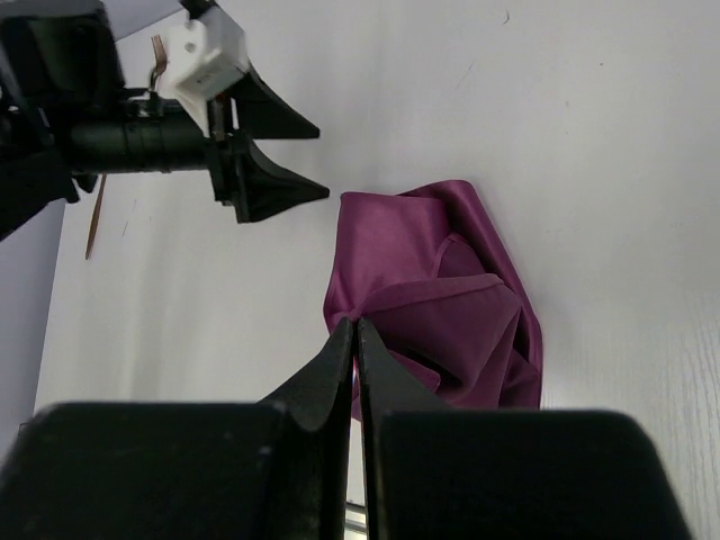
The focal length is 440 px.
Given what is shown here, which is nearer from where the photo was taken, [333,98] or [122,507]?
[122,507]

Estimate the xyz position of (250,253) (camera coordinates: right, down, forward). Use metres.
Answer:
(-0.143, -0.020, 0.566)

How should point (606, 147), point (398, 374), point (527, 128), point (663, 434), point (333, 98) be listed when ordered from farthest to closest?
point (333, 98)
point (527, 128)
point (606, 147)
point (663, 434)
point (398, 374)

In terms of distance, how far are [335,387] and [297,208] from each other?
47.1 cm

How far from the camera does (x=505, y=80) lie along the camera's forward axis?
1.424ft

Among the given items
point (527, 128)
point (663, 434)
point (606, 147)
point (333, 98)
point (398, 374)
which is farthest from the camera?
point (333, 98)

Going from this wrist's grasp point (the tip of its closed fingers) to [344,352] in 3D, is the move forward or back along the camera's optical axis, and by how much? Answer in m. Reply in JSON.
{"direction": "back", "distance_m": 0.044}

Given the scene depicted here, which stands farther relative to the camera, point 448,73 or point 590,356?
point 448,73

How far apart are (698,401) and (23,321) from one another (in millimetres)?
974

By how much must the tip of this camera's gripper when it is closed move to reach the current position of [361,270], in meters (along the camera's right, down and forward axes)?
(0.003, -0.017, 0.332)

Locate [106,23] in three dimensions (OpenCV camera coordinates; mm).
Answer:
(-170, -165, 291)

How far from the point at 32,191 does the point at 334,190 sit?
0.964 feet

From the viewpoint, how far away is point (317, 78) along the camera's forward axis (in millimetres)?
556

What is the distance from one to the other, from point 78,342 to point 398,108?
0.64m

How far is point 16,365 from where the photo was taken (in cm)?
77.3

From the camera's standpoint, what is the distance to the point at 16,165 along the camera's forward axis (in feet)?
0.94

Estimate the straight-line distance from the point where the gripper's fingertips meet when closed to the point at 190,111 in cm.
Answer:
23.2

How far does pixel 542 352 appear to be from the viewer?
1.246 ft

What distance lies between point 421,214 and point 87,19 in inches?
11.79

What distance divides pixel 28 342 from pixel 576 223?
2.972 feet

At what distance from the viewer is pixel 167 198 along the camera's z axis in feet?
2.19

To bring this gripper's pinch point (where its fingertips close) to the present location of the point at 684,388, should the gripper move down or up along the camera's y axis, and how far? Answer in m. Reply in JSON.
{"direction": "down", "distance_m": 0.072}

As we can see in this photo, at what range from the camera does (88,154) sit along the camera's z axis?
0.33 meters

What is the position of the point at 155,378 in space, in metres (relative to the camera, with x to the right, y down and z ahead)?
(-0.292, 0.154, 0.620)

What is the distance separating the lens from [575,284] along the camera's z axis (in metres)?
0.38

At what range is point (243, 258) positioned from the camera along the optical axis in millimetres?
571
